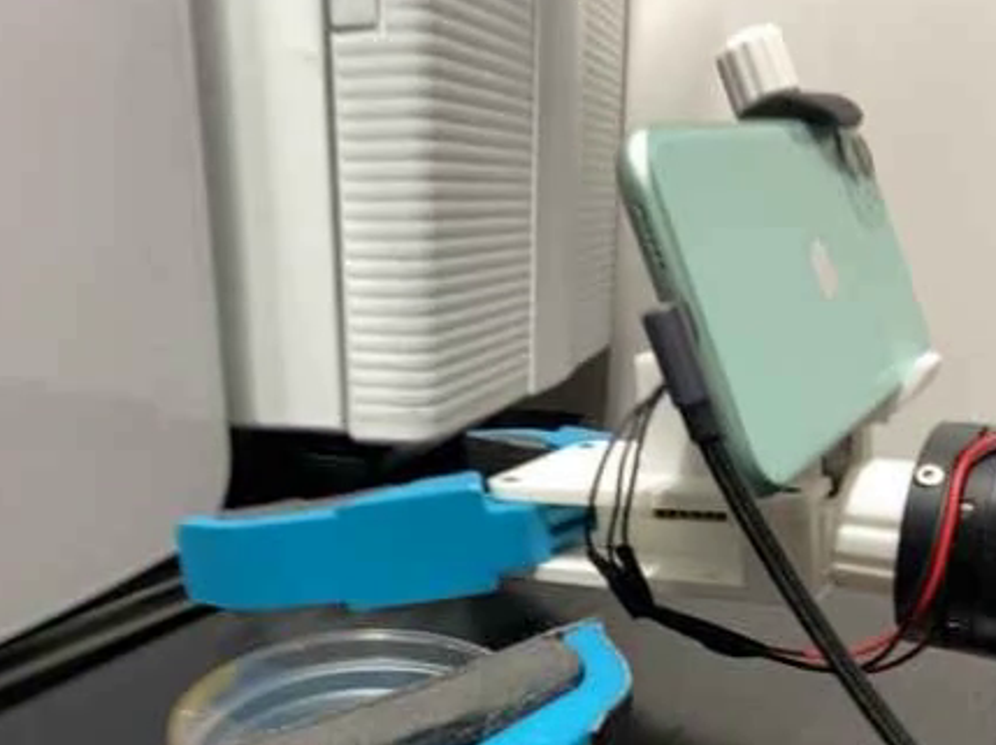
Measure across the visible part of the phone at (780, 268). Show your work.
True span ≈ 7.4 cm
Opposite edges: (715, 125), (853, 427)
Span in pixels = sqrt((853 - 715)^2 + (427 - 125)^2) = 332 px
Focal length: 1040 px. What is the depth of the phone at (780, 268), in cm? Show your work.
Depth = focal length * true span / span in pixels = 1040 * 7.4 / 332 = 23.2 cm
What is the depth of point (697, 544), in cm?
28.4
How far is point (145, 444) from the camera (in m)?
0.388
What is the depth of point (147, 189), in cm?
37.3
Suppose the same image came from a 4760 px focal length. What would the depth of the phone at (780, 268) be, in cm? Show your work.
Depth = focal length * true span / span in pixels = 4760 * 7.4 / 332 = 106.1 cm
